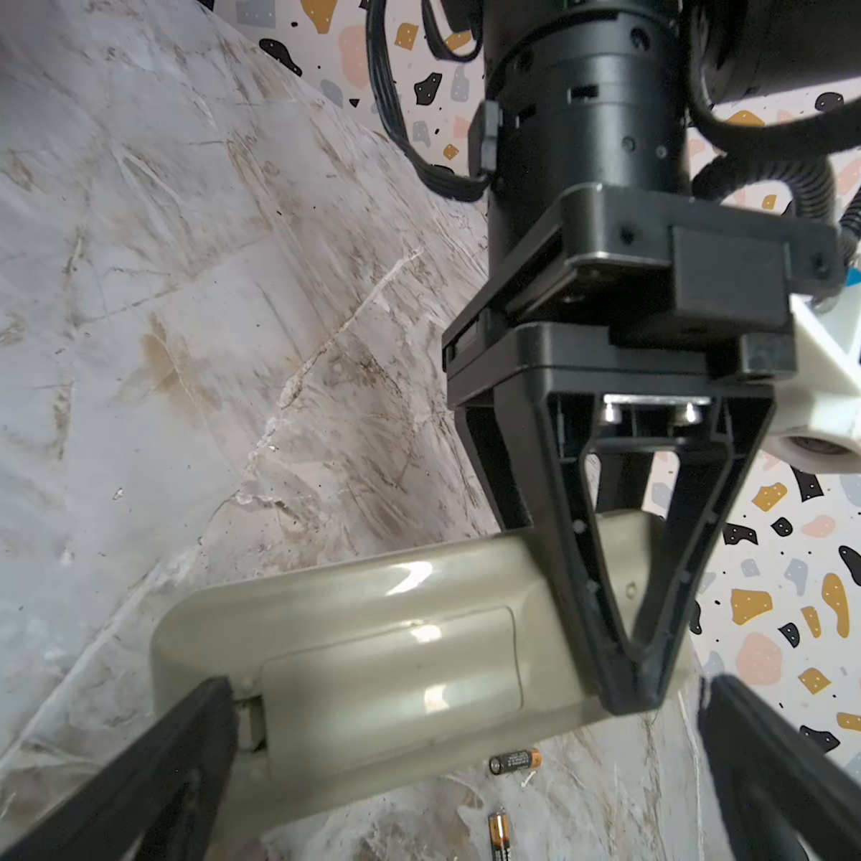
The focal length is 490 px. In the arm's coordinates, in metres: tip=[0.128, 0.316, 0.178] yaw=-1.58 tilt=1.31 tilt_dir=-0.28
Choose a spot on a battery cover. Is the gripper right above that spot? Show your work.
Battery cover: at (389, 671)
Spot straight below the gripper: (411, 719)
Offset right in the picture: about -0.007 m
Offset up in the picture: about 0.007 m
Picture right, in the arm's axes = (cos(yaw), sin(yaw)) = (cos(-1.58), sin(-1.58)) = (-0.009, -1.000)
Picture up, in the arm's axes = (-sin(yaw), cos(yaw)) = (1.000, -0.009)
Move = offset right * picture right + offset up * picture up = -0.007 * (-0.009, -1.000) + 0.007 * (1.000, -0.009) = (0.007, 0.007) m
New position = tip + move = (0.128, 0.316) + (0.007, 0.007) = (0.135, 0.323) m
Distance to move = sqrt(0.007^2 + 0.007^2) = 0.010 m
Lined up (within 0.02 m)? 0.010 < 0.02, so yes
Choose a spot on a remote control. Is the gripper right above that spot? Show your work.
Remote control: at (389, 590)
Spot straight below the gripper: (411, 719)
Offset right in the picture: about -0.012 m
Offset up in the picture: about 0.022 m
Picture right, in the arm's axes = (cos(yaw), sin(yaw)) = (cos(-1.58), sin(-1.58)) = (-0.009, -1.000)
Picture up, in the arm's axes = (-sin(yaw), cos(yaw)) = (1.000, -0.009)
Move = offset right * picture right + offset up * picture up = -0.012 * (-0.009, -1.000) + 0.022 * (1.000, -0.009) = (0.022, 0.012) m
New position = tip + move = (0.128, 0.316) + (0.022, 0.012) = (0.150, 0.328) m
Distance to move = sqrt(0.022^2 + 0.012^2) = 0.025 m
Lined up (within 0.02 m)? 0.025 >= 0.02, so no
